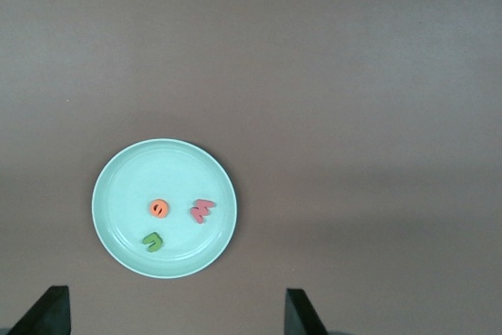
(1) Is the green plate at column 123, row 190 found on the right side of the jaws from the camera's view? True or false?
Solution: False.
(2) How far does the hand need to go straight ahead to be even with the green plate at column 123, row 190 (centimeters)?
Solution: 34.9
